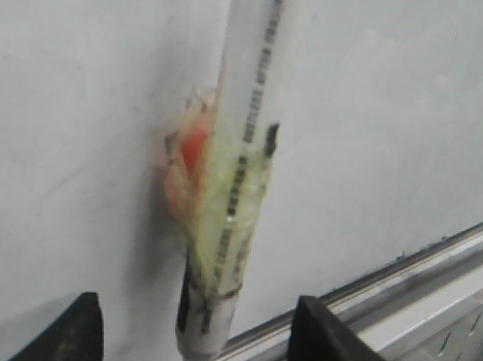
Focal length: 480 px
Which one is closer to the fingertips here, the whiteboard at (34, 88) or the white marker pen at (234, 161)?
The white marker pen

